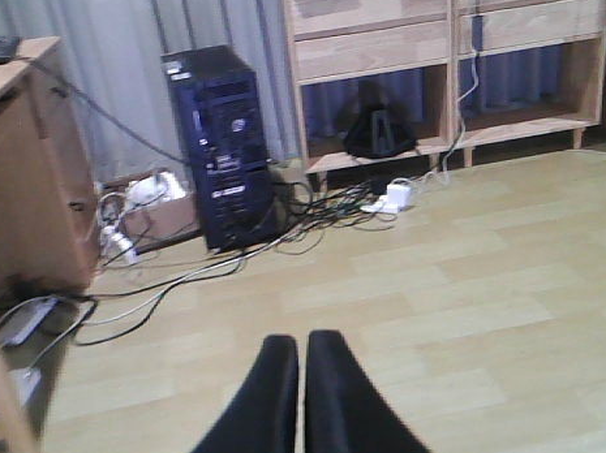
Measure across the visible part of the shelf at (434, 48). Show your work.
True size ~ 119.6 cm
Endpoints: (290, 54), (605, 41)
Size in pixels = sqrt((605 - 290)**2 + (54 - 41)**2) = 315 px
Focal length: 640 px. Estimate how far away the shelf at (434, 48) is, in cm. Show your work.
Distance = focal length * true size / size in pixels = 640 * 119.6 / 315 = 243.0 cm
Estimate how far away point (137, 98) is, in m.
2.640
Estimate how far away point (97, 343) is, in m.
1.810
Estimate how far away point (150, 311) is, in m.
1.922
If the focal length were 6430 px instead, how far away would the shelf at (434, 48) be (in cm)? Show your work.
Distance = focal length * true size / size in pixels = 6430 * 119.6 / 315 = 2441.4 cm
